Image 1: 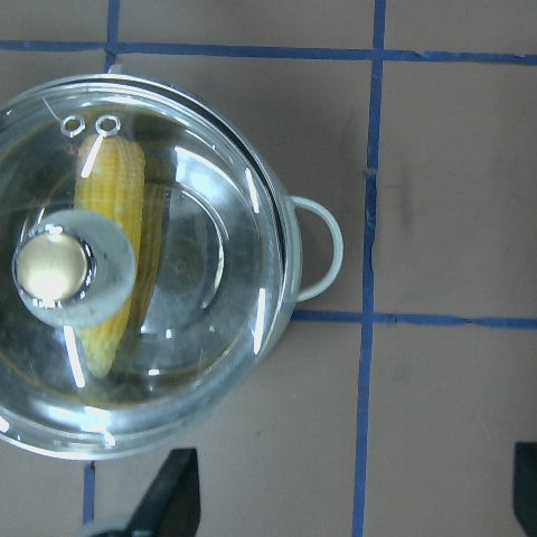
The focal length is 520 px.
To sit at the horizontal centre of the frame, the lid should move right.
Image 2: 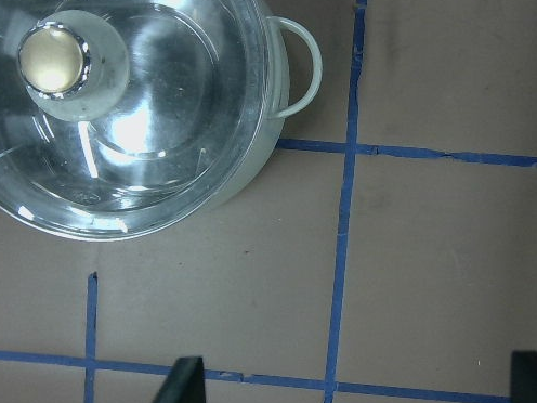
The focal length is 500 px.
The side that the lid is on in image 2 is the left.
